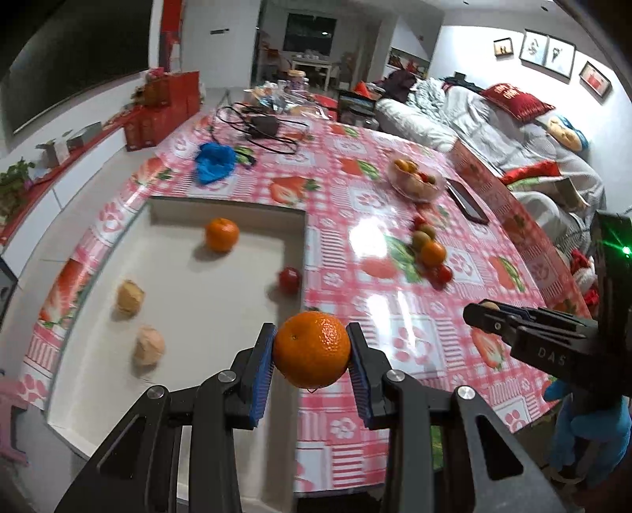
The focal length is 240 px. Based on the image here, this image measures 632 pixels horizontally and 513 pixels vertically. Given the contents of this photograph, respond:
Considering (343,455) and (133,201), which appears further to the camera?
(133,201)

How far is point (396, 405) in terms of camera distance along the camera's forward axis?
0.206ft

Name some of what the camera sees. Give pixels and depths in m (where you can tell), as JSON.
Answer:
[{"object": "small red fruit", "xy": [289, 279], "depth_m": 0.220}, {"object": "sofa", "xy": [514, 130]}, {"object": "grey tray", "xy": [221, 308], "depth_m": 0.208}]

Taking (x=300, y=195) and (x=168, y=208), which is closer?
(x=168, y=208)

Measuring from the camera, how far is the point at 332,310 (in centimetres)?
23.0

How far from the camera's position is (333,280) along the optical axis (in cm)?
25.3

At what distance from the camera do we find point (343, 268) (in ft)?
0.876

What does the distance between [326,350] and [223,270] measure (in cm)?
17.7

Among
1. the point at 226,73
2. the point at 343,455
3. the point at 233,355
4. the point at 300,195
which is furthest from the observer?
the point at 226,73

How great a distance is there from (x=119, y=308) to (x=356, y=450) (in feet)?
0.775

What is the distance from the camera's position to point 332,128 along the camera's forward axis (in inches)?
23.75

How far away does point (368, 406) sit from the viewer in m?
0.064

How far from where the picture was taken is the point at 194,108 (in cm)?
211.4

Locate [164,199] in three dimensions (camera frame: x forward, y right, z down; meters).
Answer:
(0.251, -0.179, -0.085)

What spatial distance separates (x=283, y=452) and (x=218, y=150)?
0.428 m

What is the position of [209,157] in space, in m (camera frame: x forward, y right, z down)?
(0.370, -0.178, -0.197)

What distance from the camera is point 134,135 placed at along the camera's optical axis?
4.677ft

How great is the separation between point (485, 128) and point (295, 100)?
1638 mm
